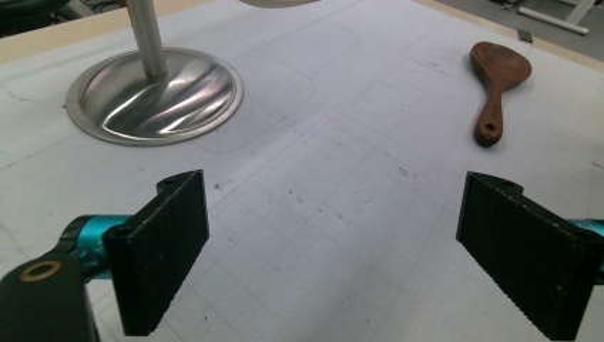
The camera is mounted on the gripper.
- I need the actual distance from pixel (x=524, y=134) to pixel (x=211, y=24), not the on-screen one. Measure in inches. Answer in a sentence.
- The segment joining pixel (x=524, y=134) and pixel (x=211, y=24) has a length of 14.6 inches.
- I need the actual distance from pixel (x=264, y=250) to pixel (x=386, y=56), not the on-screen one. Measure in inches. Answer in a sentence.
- The segment joining pixel (x=264, y=250) and pixel (x=386, y=56) has a length of 11.6 inches.
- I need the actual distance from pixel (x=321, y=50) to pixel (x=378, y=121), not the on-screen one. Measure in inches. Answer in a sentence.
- The segment joining pixel (x=321, y=50) and pixel (x=378, y=121) has a length of 5.2 inches.
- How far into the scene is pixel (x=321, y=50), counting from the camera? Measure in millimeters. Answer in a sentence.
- Looking through the camera, pixel (x=321, y=50) is about 367 millimeters away.
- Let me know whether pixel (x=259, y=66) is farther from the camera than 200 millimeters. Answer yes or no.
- Yes.
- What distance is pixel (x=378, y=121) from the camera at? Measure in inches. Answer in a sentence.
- From the lens, pixel (x=378, y=121) is about 11.4 inches away.
